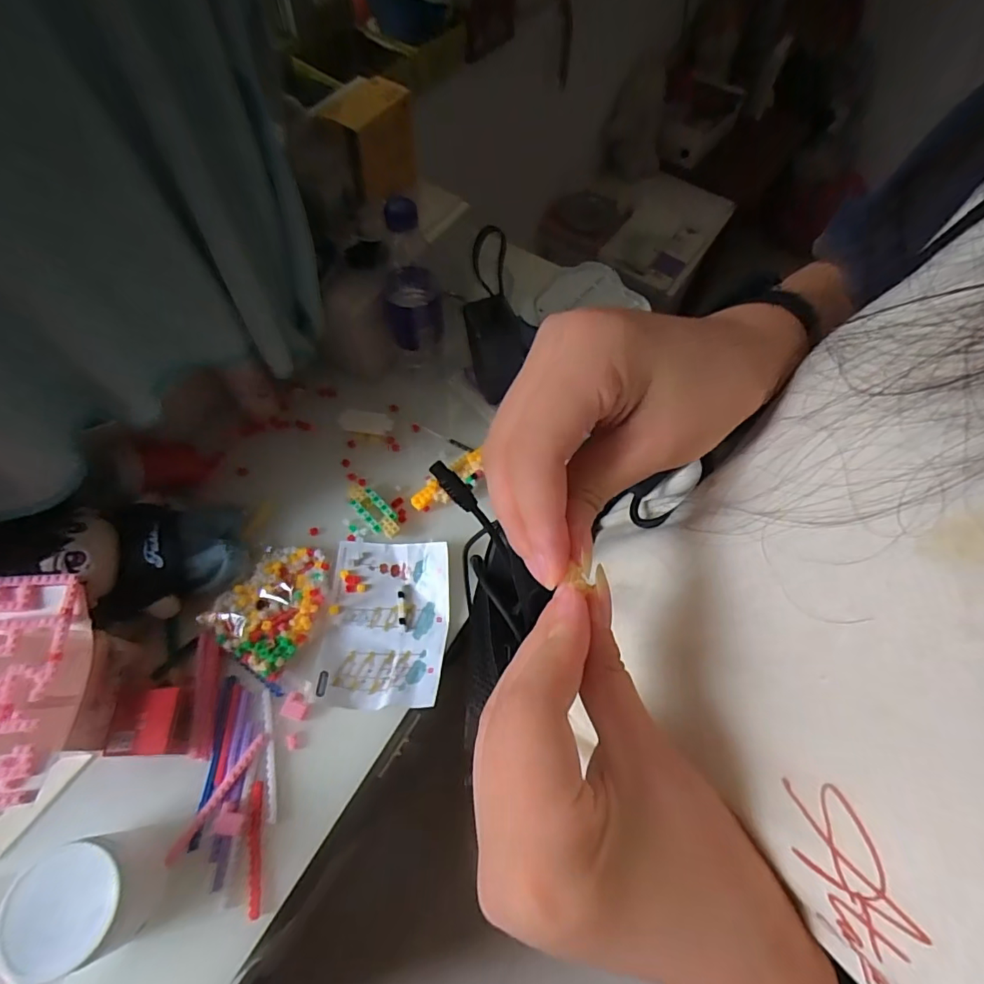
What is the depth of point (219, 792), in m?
0.428
